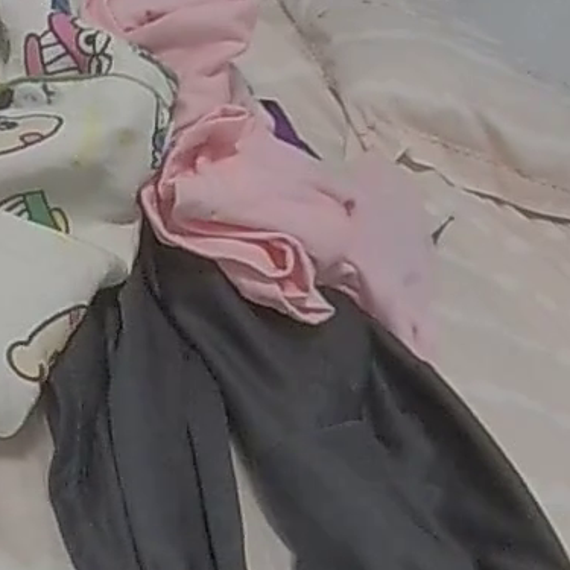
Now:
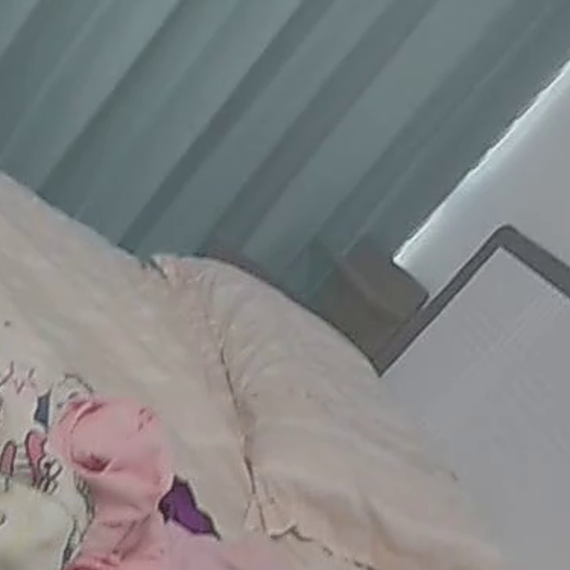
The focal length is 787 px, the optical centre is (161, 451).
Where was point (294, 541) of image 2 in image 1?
[408, 171]
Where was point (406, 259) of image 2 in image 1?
out of view
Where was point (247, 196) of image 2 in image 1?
out of view
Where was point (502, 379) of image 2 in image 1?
out of view
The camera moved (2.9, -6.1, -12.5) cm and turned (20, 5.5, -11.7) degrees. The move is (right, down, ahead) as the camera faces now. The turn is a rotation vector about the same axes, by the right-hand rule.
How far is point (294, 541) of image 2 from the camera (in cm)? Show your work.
Same point in image 1: (408, 171)
Lens distortion: too large to triangulate
Estimated depth ≈ 83.7 cm
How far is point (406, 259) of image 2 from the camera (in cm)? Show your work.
Same point in image 1: out of view, so can't triangulate
Estimated depth ≈ 167.5 cm
